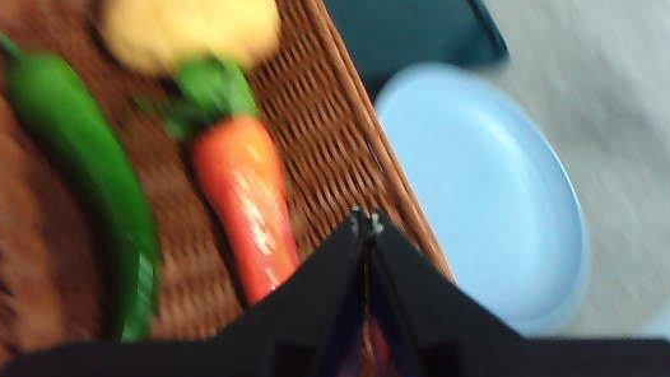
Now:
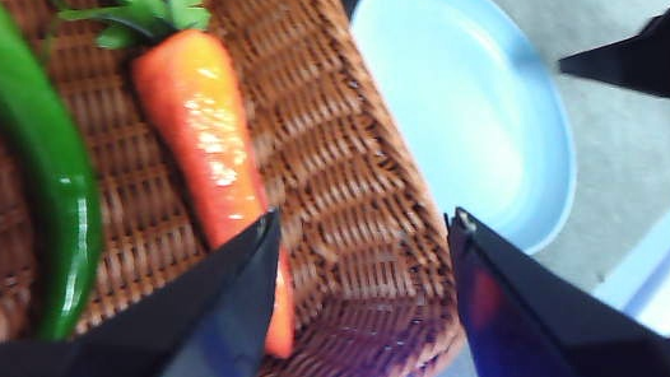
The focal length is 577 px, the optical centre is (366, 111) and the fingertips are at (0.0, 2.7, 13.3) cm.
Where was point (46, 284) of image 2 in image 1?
[109, 328]
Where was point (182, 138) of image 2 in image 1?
[230, 208]
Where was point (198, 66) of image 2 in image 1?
[247, 148]
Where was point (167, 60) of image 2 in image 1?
[222, 143]
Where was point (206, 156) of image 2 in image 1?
[249, 223]
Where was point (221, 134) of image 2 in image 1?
[263, 206]
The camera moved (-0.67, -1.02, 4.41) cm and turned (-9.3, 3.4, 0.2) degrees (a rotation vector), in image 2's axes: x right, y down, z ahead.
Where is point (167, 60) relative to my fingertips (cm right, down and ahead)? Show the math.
Same point in image 1: (222, 143)
Lens distortion: small
Corrected for the turn = (222, 143) rotated by (9.3, -3.4, -0.2) degrees = (184, 49)
Parallax in x = 184 - 167 = 17 px
Pixels from centre = 184 - 366 = -182 px
Depth = (focal length × move right - pixels from centre × move ahead) / parallax = (577 × (-0.67) - (-182) × 4.41) / 17 = (-386.59 - (-802.62)) / 17 = 416.03 / 17 = 24.5 cm
Right of the camera = (x - centre x) × depth / focal length = (167 - 366) × 24.5 / 577 = -8.4 cm
Down from the camera = (y - centre y) × depth / focal length = (60 - 111) × 24.5 / 577 = -2.2 cm
From the fingertips = (right, down, depth) - fingertips = (-8.4, -2.2, 24.5) - (0.0, 2.7, 13.3) = (-8.4, -4.9, 11.2) cm
Between the fingers? no
